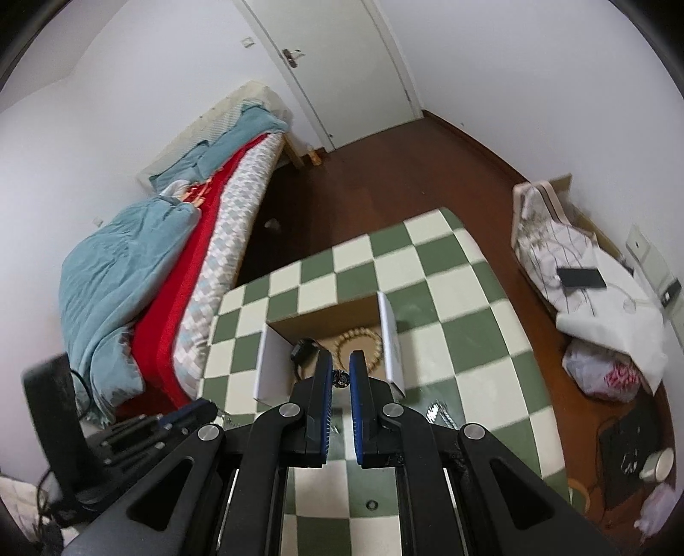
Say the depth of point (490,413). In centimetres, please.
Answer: 24.5cm.
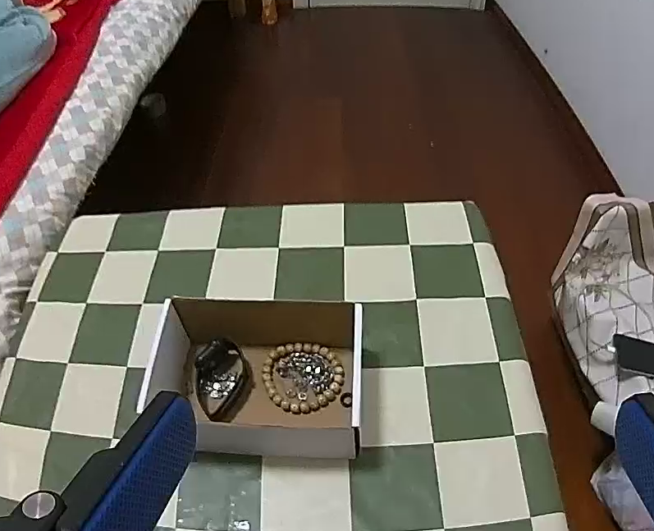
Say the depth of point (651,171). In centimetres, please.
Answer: 102.5cm.
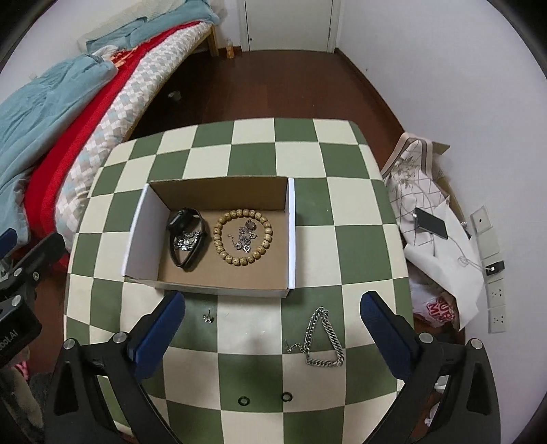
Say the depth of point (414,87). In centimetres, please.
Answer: 69.7cm.
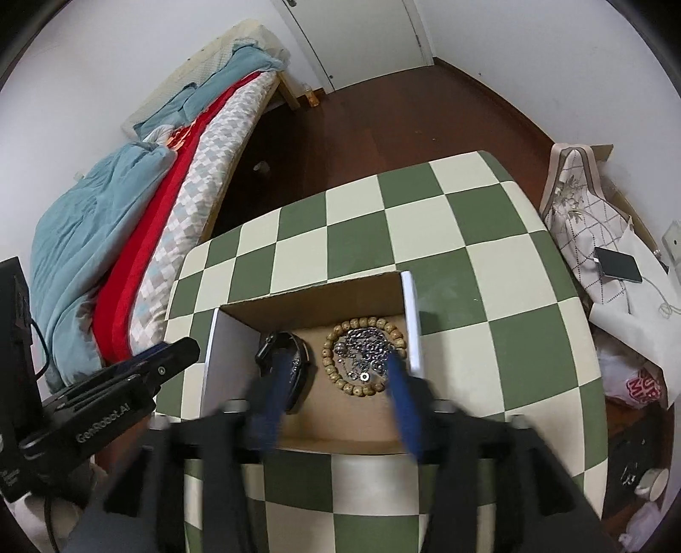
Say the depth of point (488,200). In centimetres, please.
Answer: 25.5cm.
